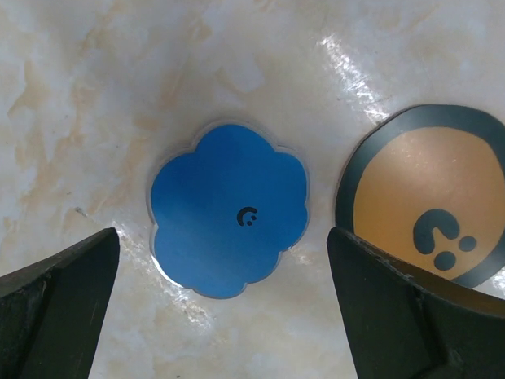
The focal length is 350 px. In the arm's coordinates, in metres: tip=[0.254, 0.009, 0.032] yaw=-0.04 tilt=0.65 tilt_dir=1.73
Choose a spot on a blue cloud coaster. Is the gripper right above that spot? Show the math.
Blue cloud coaster: pixel (228, 191)
Where the gripper would land: (229, 220)
Gap right in the image ≈ -0.001 m
Gap up in the image ≈ 0.014 m
Image right, in the arm's axes = (cos(yaw), sin(yaw)) = (cos(-0.04), sin(-0.04)) = (0.999, -0.040)
Image up, in the arm's axes = (-sin(yaw), cos(yaw)) = (0.040, 0.999)
Move = gap right · image right + gap up · image up = -0.001 · (0.999, -0.040) + 0.014 · (0.040, 0.999) = (0.000, 0.014) m
Target = tip + move = (0.254, 0.009) + (0.000, 0.014) = (0.254, 0.023) m
Distance to move = √(0.000² + 0.014²) = 0.014 m
Lined up (within 0.02 m)? 0.014 < 0.02, so yes
